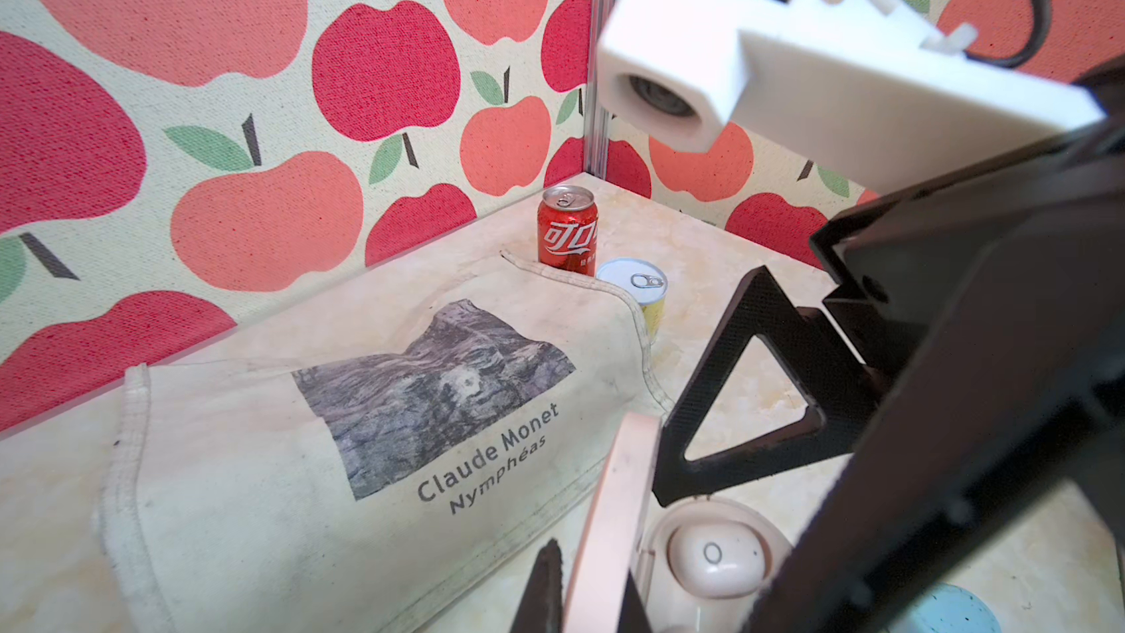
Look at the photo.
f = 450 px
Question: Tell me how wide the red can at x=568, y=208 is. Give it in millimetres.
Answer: 61 mm

